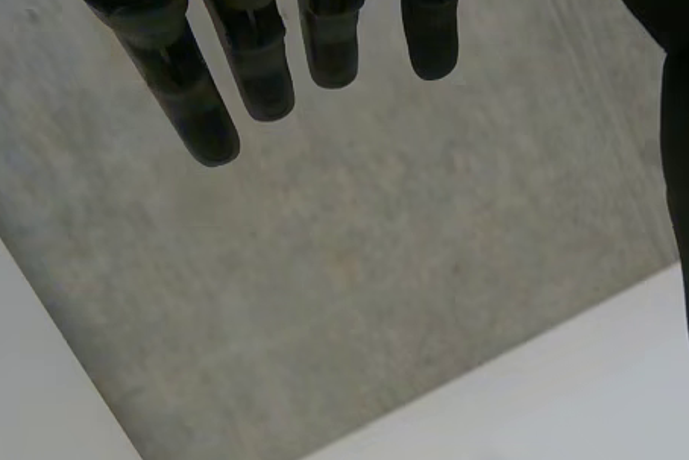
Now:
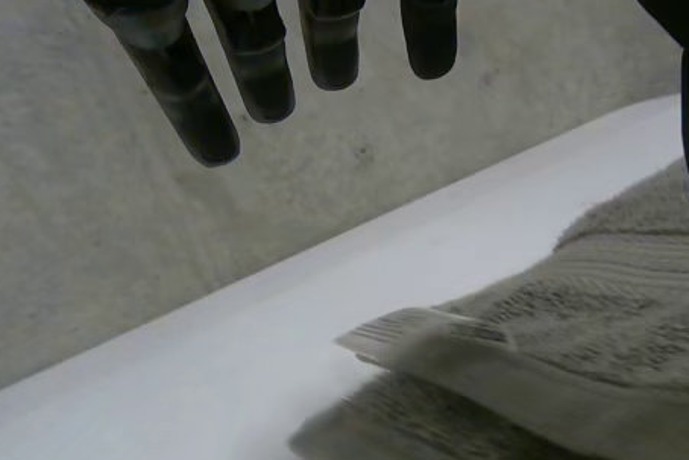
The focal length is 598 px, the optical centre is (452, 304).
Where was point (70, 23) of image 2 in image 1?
[558, 16]
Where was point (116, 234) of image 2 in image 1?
[589, 211]
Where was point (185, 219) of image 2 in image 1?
[648, 193]
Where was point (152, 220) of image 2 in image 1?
[619, 196]
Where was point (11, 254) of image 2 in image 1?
[510, 234]
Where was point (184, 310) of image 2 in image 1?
[650, 282]
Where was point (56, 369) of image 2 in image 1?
[547, 337]
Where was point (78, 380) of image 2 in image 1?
[586, 347]
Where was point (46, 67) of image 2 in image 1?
[539, 61]
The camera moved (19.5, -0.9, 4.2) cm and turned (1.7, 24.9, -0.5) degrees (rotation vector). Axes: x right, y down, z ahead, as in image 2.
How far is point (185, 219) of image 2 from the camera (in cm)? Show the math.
Match in image 1: (648, 193)
Lens distortion: small
Corrected for the turn = (648, 193) rotated by (-1.7, -24.9, 0.5) degrees = (382, 216)
Shift in x = 382 - 185 = 197 px
Pixels from centre = 382 - 452 = -70 px
Depth = (focal length · move right - pixels from centre · move ahead) / shift = (598 · 19.5 - (-70) · 4.2) / 197 = (11661 - (-294)) / 197 = 11955 / 197 = 60.7 cm
